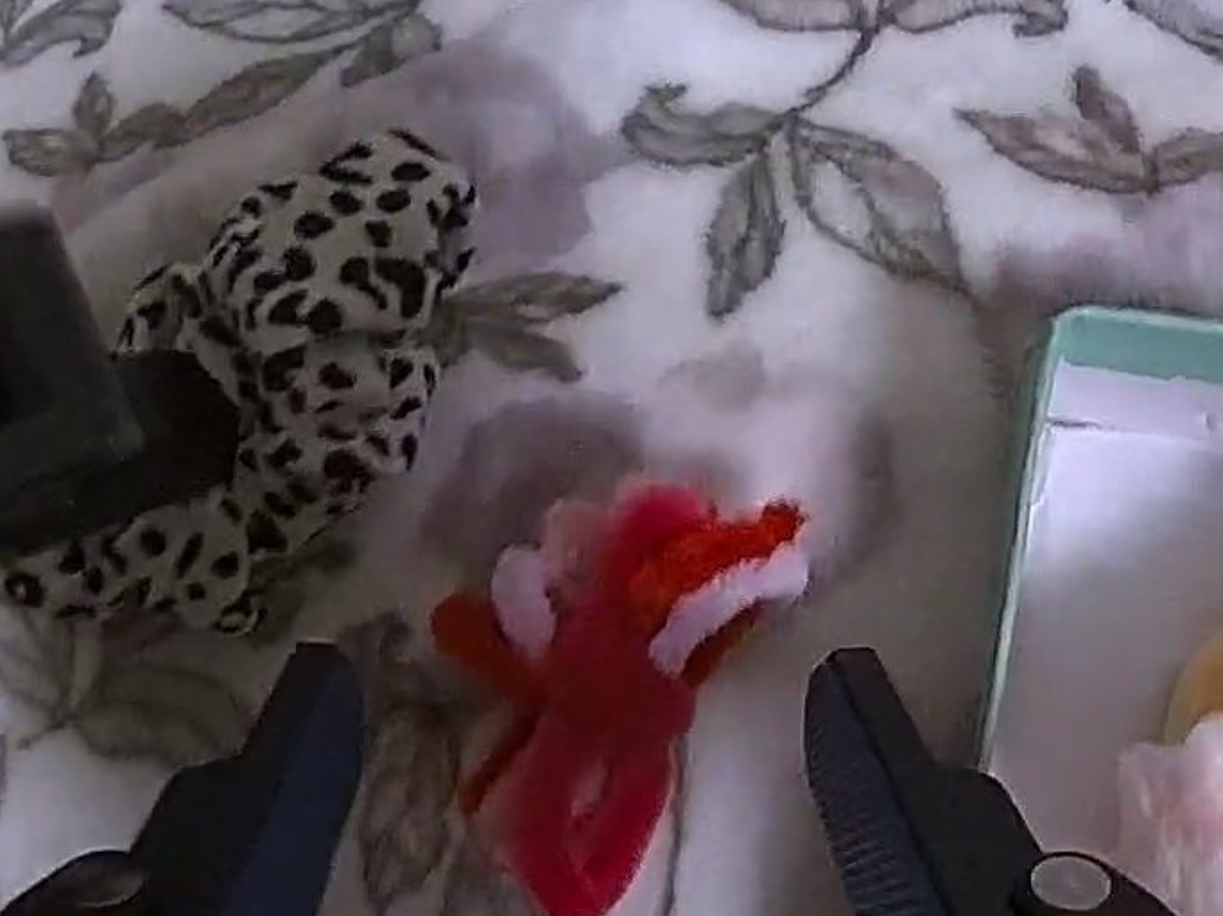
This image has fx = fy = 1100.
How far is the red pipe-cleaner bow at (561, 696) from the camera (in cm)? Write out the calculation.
Physical size ≈ 5.0 cm
Edge pixels: (481, 836), (683, 487)
Size in the image = √((683 − 481)² + (836 − 487)²) = 403 px
Distance = focal length × physical size / size in the image = 1100 × 5.0 / 403 = 13.6 cm
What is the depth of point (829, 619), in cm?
14.8
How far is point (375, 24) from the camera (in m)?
0.22
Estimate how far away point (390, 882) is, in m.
0.14
